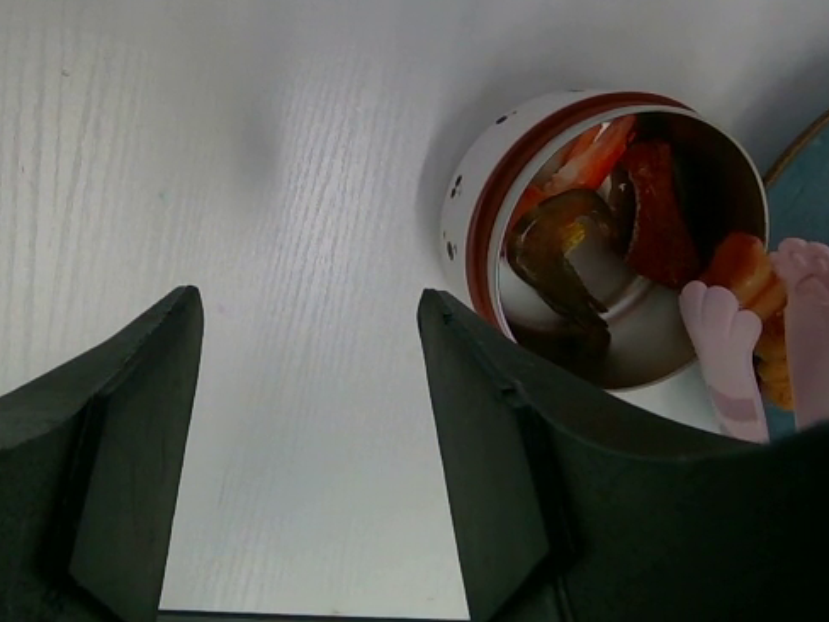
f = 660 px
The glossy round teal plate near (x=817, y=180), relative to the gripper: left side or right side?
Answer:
Right.
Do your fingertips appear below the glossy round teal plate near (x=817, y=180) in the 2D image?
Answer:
Yes.
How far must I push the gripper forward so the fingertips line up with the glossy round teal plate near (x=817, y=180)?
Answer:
12.4 centimetres.
